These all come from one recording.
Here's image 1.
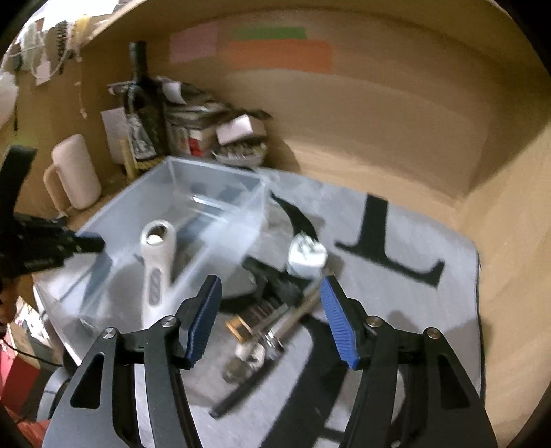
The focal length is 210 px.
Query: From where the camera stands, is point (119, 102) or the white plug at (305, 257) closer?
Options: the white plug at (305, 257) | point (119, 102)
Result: the white plug at (305, 257)
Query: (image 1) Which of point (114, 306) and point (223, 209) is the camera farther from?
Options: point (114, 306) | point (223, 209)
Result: point (223, 209)
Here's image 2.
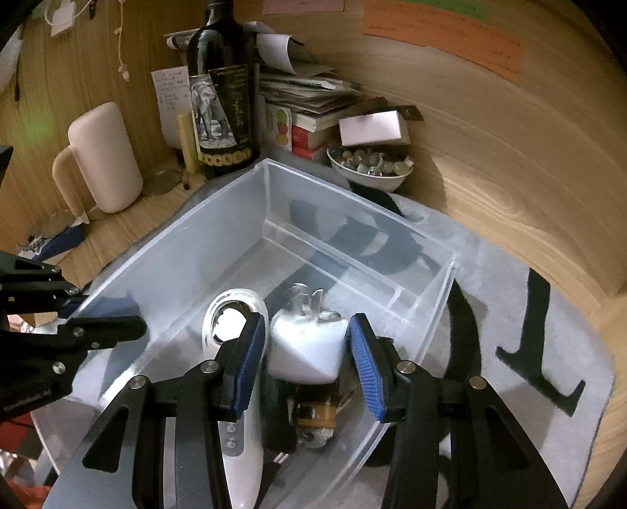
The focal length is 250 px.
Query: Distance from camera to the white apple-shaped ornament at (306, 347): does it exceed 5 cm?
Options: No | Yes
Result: Yes
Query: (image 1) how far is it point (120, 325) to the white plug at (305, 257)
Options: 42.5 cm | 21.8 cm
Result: 21.8 cm
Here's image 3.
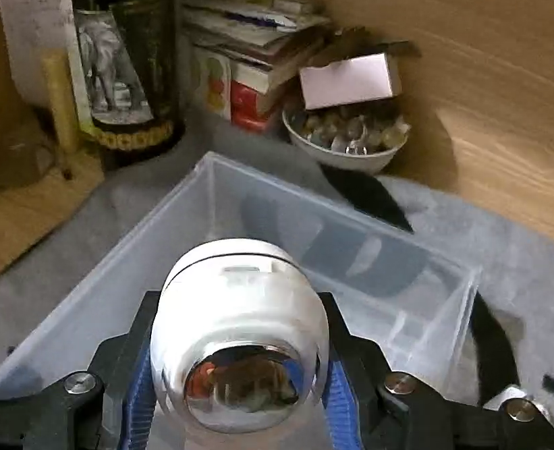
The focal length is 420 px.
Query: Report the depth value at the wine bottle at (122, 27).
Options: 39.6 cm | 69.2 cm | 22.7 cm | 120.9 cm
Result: 22.7 cm
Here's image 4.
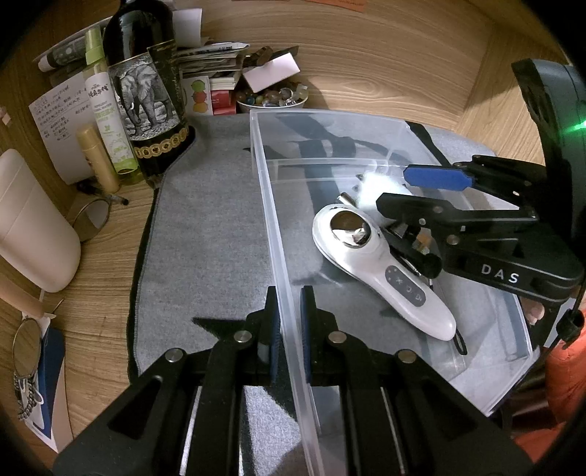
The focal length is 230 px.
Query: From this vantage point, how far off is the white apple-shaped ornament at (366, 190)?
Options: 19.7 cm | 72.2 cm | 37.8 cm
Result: 19.7 cm
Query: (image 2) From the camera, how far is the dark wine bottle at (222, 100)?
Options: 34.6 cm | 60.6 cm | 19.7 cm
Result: 19.7 cm
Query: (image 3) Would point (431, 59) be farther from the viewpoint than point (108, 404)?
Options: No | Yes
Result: Yes
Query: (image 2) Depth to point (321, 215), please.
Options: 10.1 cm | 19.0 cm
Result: 19.0 cm
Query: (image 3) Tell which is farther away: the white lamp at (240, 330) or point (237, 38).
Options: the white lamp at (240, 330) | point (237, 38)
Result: point (237, 38)
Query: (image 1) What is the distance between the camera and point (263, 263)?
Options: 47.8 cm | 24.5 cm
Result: 24.5 cm
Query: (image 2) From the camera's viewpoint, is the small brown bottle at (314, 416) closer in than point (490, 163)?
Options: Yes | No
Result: Yes
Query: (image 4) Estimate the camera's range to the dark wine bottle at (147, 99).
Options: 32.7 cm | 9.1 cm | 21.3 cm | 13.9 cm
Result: 13.9 cm
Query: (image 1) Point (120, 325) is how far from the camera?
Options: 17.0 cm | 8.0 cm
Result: 17.0 cm
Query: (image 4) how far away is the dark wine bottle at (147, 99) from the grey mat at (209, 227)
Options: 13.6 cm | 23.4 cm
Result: 13.6 cm
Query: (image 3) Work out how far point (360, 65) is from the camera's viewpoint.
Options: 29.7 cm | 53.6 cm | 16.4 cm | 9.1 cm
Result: 29.7 cm
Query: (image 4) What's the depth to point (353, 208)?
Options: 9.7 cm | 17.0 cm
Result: 17.0 cm
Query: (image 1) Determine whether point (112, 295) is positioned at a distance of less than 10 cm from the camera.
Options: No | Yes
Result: No
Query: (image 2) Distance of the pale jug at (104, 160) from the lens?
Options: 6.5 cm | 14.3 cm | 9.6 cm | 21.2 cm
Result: 21.2 cm
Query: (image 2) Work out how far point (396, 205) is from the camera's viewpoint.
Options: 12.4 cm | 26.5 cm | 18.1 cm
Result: 26.5 cm
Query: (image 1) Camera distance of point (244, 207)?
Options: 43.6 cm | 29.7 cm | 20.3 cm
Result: 20.3 cm
